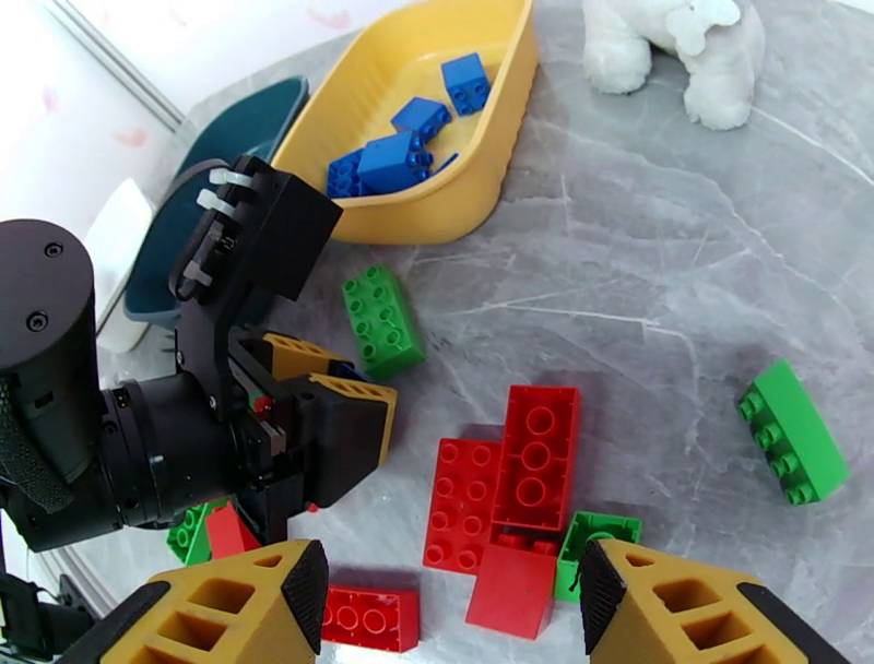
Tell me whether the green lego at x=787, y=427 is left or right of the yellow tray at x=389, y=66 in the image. right
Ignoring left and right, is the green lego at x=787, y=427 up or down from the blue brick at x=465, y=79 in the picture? down
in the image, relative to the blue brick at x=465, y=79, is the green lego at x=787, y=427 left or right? right
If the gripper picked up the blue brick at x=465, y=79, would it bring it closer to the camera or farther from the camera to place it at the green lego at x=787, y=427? closer
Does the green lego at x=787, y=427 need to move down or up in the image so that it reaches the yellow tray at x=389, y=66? up
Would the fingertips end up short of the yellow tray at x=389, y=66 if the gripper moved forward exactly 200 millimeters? yes
